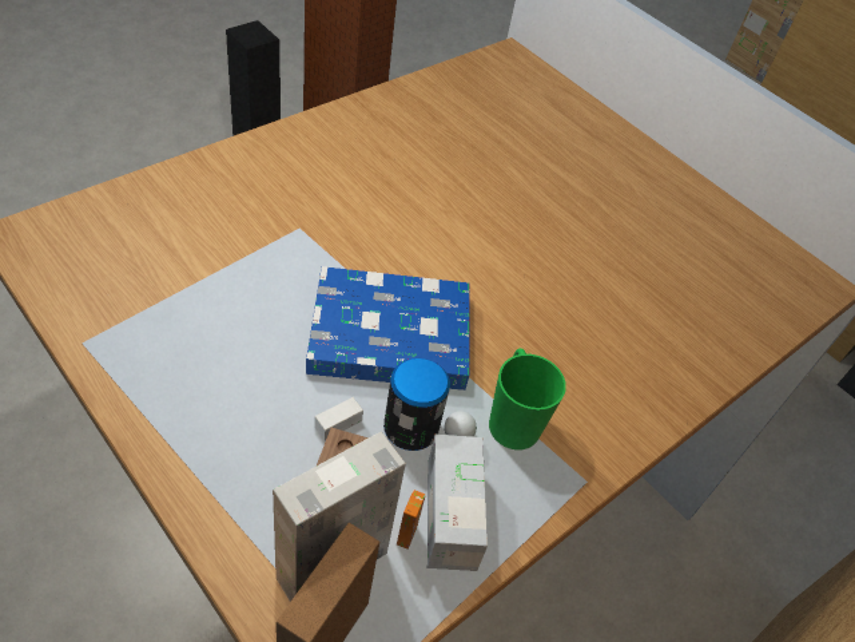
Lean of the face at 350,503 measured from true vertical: 1 degree
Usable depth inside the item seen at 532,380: 0.104 meters
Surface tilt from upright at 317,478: 90 degrees
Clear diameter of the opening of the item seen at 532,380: 0.081 meters
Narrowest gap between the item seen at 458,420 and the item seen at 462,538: 0.022 meters
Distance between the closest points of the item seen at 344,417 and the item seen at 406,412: 0.029 meters
